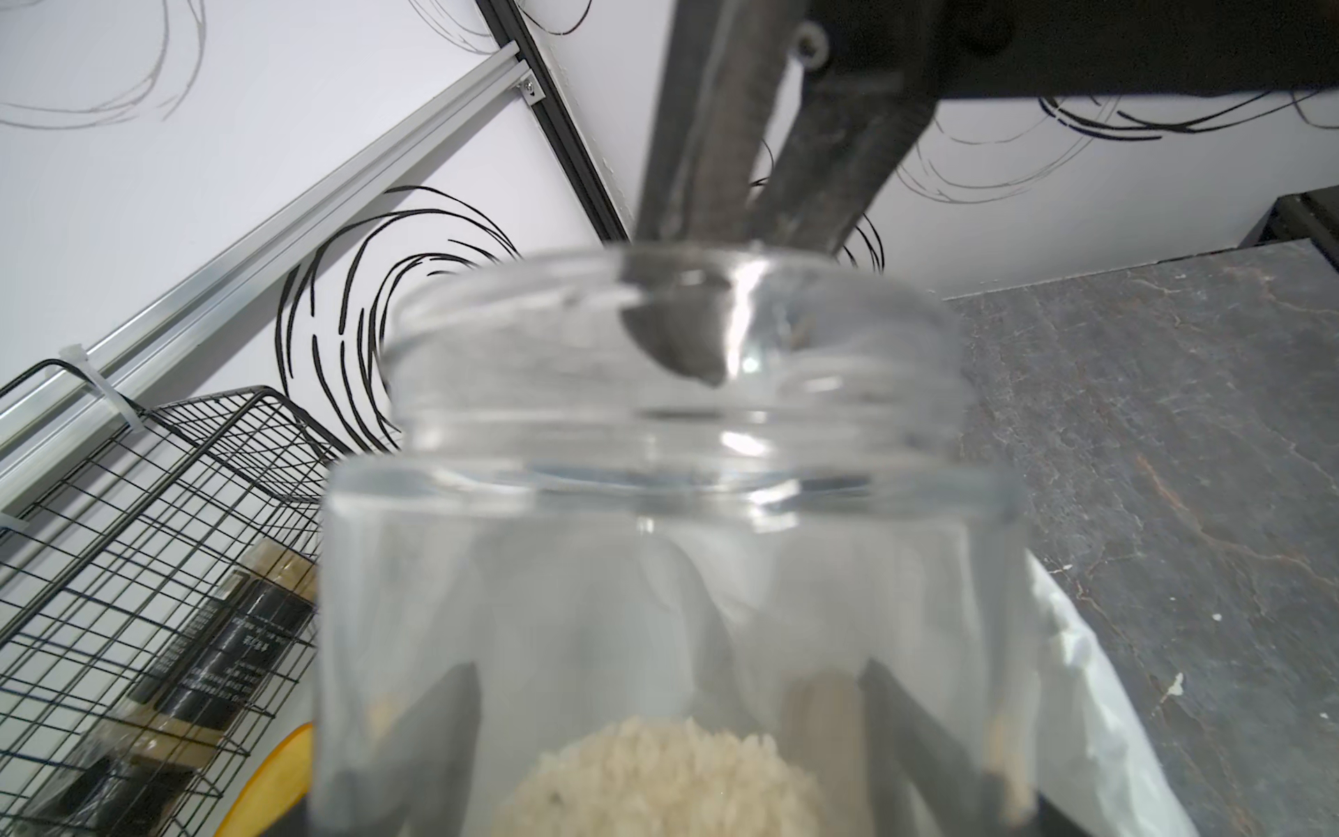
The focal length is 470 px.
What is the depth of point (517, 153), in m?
0.57
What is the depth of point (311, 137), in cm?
38.0
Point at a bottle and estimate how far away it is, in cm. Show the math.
Pixel: (141, 754)
Endpoints: (139, 677), (219, 745)
Span in the image = √((219 - 139)² + (745 - 677)²) = 105 px
Real span ≈ 3.9 cm
Distance = focal length × real span / span in the image = 470 × 3.9 / 105 = 17.5 cm
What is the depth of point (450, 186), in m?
0.49
